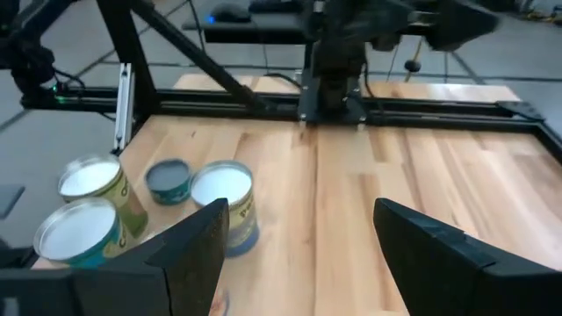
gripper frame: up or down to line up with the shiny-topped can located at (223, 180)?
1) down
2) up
1
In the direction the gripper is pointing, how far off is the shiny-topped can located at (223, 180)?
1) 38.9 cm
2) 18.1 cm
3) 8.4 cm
2
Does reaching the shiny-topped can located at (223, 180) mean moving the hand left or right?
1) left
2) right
1
